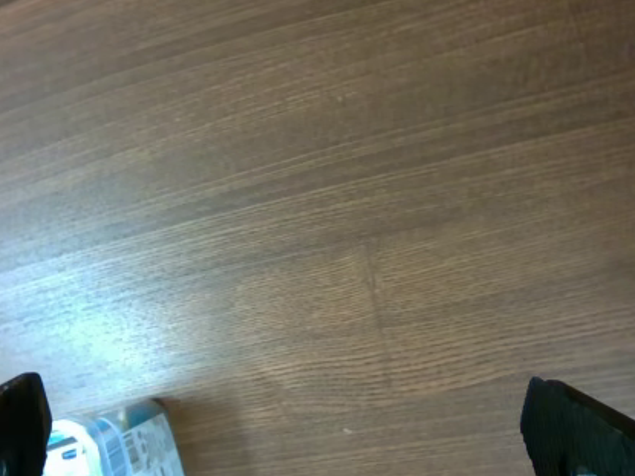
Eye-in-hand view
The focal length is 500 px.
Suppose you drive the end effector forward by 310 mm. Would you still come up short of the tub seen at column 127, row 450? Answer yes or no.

no

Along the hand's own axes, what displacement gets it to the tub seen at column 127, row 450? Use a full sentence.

It's 9.9 cm to the left, 16.8 cm down and 13.0 cm forward in the gripper's frame.

